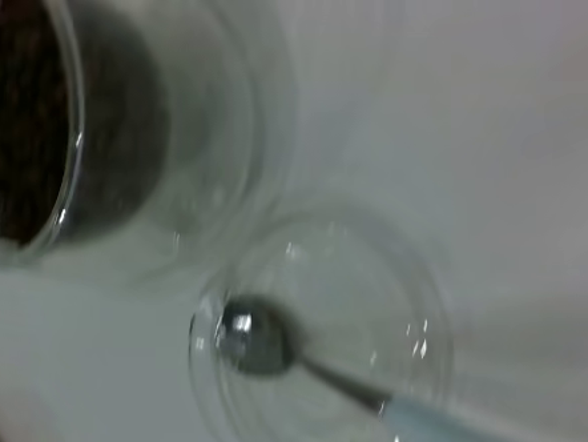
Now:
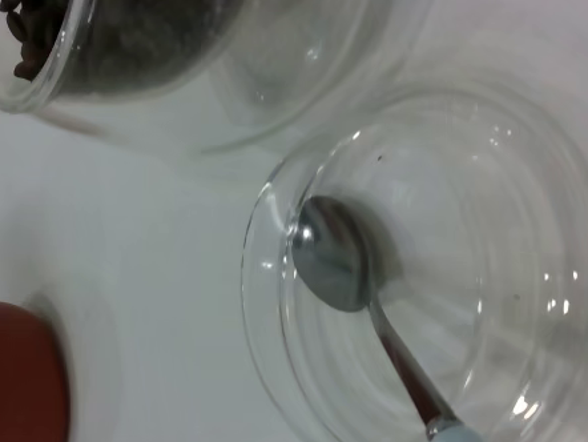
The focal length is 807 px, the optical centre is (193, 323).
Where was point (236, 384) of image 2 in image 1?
out of view
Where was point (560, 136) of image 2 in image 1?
[399, 237]
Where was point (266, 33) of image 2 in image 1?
[173, 185]
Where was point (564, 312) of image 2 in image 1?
[424, 350]
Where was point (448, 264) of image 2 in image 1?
[340, 331]
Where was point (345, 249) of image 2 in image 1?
[263, 332]
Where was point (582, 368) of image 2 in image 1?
[442, 385]
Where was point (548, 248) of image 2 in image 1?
[405, 310]
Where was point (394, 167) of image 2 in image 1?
[289, 269]
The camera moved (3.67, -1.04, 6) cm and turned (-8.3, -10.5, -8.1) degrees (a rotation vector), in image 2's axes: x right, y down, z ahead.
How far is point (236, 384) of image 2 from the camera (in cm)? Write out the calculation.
In image 1: out of view, so can't triangulate
Depth ≈ 25.2 cm
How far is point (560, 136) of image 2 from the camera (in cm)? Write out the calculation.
In image 1: (399, 237)
Lens distortion: small
With the camera's turn undone = (399, 237) rotated by (8.3, 10.5, 8.1) degrees = (594, 150)
Parallax in x = 594 − 560 = 34 px
Pixels from centre = 594 − 193 = 401 px
Depth = (focal length × move right − pixels from centre × move ahead) / parallax = (807 × 3.67 − 401 × 6) / 34 = (2961.69 − 2406) / 34 = 555.69 / 34 = 16.3 cm
